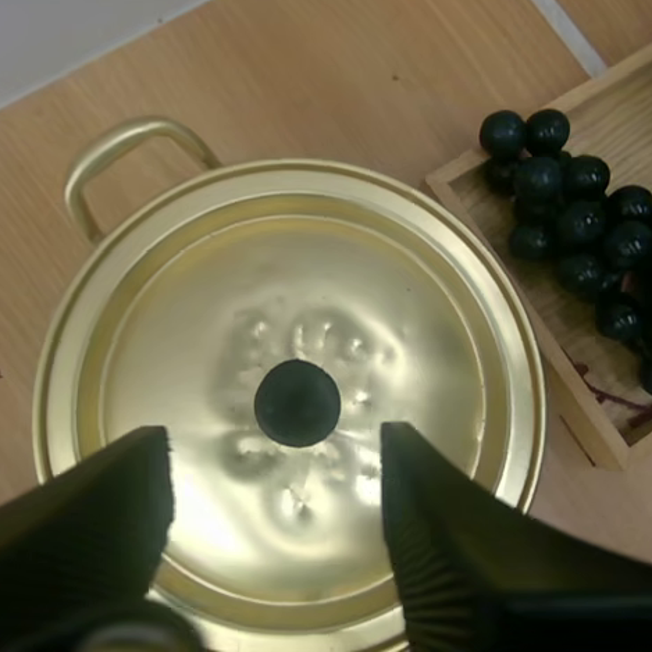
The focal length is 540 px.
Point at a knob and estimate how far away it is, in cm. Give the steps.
Location: (296, 402)
Endpoints: (284, 445), (311, 363)
Apparent size = sqrt((311 - 284)**2 + (445 - 363)**2) = 86 px
Physical size ~ 2.5 cm
Distance from the camera = focal length * physical size / apparent size = 540 * 2.5 / 86 = 15.7 cm
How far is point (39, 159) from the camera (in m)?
0.267
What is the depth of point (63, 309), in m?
0.180
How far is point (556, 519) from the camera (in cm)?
25.7
